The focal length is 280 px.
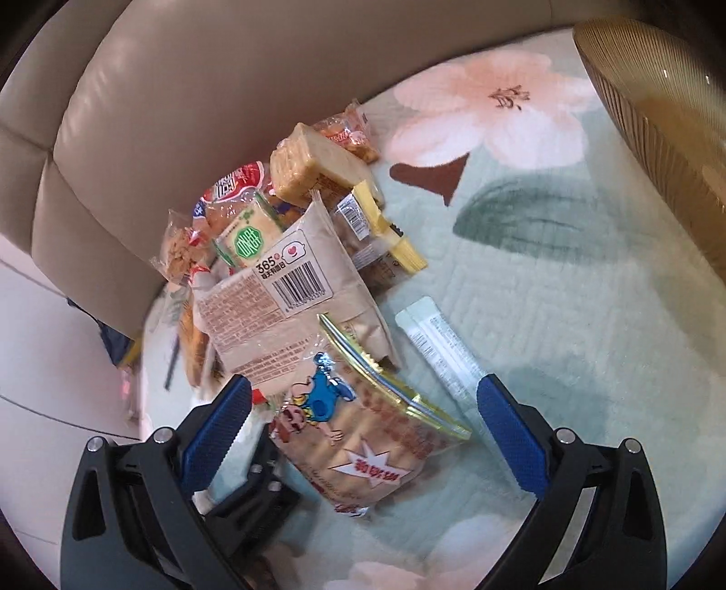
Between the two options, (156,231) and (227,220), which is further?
(156,231)

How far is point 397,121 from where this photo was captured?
8.79 inches

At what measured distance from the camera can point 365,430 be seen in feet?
0.372

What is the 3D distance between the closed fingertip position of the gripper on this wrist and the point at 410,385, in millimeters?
36

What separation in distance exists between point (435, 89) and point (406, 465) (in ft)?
0.993

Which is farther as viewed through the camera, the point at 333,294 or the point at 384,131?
the point at 384,131

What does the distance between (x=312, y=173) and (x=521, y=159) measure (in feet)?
0.471

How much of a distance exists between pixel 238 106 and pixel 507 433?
1.184 feet

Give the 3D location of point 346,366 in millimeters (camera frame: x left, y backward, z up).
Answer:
(9, -124, -28)

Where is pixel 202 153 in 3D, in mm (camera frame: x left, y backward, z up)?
(202, -262, 186)

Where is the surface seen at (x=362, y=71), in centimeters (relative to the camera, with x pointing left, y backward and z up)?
(0.4, -21.6, 24.4)

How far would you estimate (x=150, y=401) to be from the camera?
0.326 metres

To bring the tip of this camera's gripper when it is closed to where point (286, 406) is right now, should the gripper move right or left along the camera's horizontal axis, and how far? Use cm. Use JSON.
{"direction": "left", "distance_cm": 3.9}

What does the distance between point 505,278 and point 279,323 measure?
0.130m

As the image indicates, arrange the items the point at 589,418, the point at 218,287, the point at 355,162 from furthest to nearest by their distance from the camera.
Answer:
the point at 355,162 → the point at 218,287 → the point at 589,418

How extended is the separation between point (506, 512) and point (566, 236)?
157 millimetres

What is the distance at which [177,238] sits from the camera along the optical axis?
0.927ft

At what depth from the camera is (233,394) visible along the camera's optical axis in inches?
3.58

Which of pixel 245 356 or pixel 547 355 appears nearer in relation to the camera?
pixel 547 355

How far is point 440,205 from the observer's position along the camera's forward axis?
17.7 cm

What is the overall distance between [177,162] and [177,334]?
227mm

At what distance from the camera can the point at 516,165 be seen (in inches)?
6.08

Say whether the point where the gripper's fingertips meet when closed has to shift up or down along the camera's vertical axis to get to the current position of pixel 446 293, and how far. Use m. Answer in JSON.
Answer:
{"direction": "up", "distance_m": 0.043}

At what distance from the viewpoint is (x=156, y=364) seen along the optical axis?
33.2 cm

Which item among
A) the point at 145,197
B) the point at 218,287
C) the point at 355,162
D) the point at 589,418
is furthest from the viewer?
the point at 145,197

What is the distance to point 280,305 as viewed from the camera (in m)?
0.148

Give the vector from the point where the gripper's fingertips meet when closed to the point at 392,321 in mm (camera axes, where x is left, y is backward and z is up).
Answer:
(-15, -42, 26)
